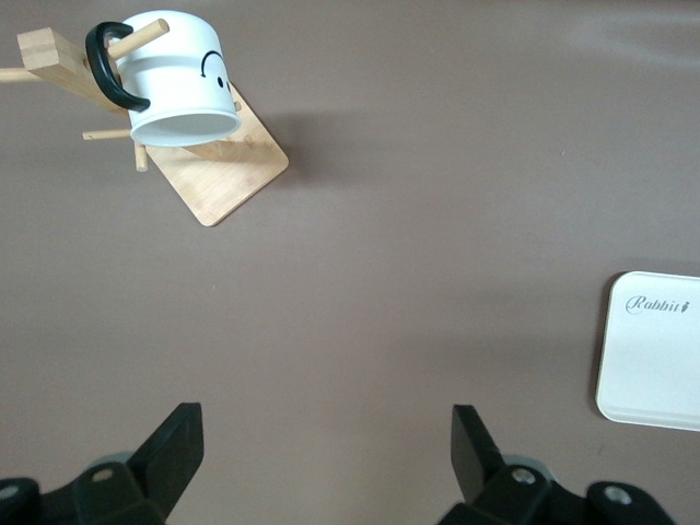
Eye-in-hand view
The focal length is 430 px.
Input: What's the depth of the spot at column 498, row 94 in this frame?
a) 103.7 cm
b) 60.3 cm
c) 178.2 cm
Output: b) 60.3 cm
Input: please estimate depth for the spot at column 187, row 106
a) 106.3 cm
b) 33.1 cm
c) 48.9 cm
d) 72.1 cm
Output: b) 33.1 cm
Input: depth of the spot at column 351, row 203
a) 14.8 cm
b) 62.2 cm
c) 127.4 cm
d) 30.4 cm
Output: b) 62.2 cm
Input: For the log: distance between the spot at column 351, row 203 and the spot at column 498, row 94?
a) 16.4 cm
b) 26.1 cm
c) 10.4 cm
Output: b) 26.1 cm
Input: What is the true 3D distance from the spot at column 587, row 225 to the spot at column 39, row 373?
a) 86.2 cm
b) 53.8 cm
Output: a) 86.2 cm
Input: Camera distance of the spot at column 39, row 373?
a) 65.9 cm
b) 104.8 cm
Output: a) 65.9 cm
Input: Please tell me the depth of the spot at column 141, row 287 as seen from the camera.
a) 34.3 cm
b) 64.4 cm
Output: b) 64.4 cm
